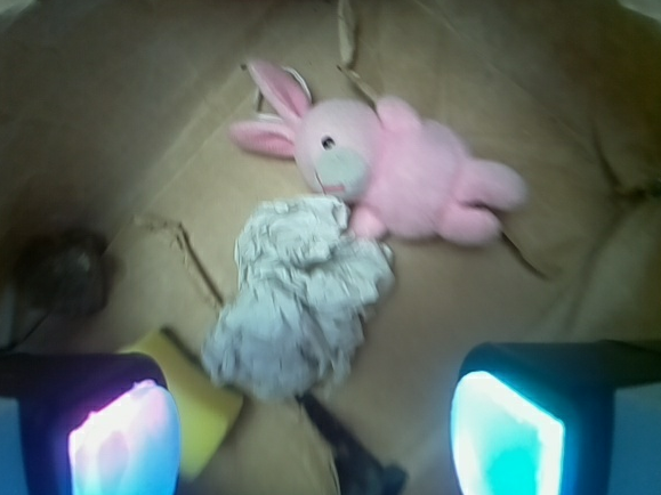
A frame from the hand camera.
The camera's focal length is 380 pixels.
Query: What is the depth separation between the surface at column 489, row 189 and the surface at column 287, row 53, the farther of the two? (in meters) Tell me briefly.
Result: 0.039 metres farther.
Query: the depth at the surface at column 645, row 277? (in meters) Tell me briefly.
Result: Depth: 0.136 metres.
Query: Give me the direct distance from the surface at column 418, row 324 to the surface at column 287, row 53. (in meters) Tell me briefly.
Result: Around 0.129 metres.
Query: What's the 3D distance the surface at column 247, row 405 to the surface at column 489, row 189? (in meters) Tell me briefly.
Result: Estimated: 0.123 metres.
